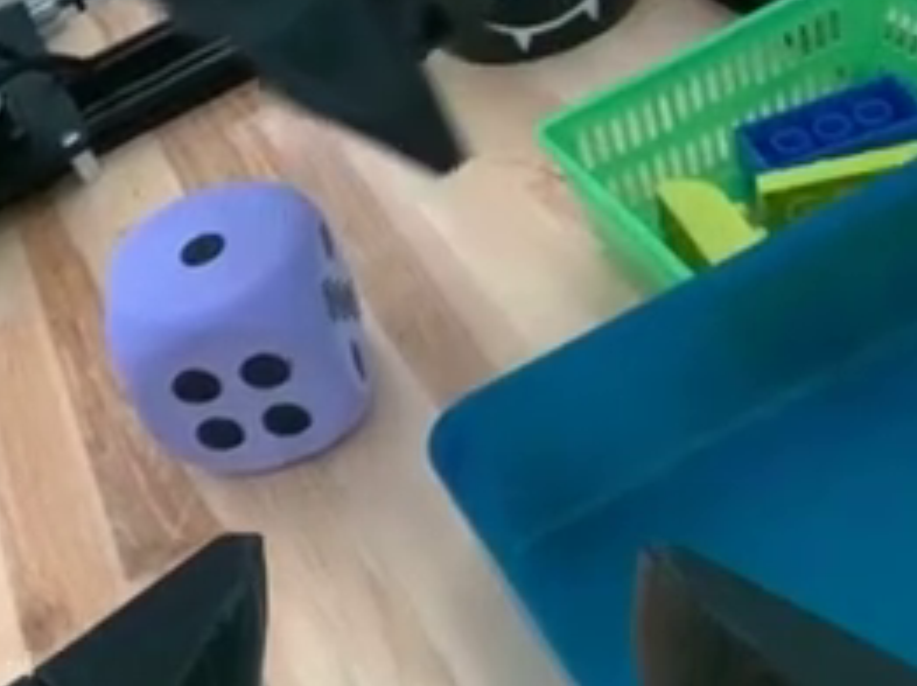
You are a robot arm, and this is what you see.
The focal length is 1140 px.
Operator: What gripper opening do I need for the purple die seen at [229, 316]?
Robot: Close to 9.0cm.
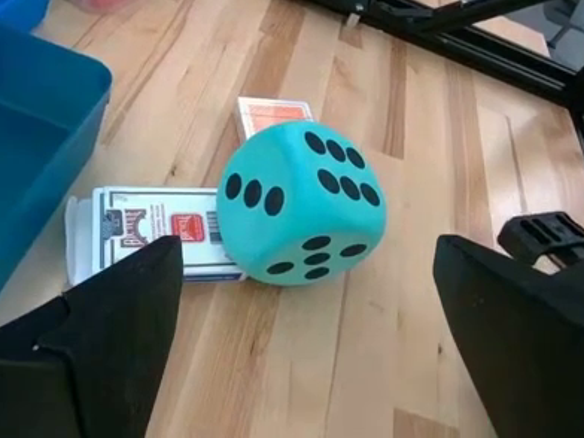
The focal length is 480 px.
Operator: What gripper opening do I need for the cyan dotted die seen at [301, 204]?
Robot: Close to 10.2cm.
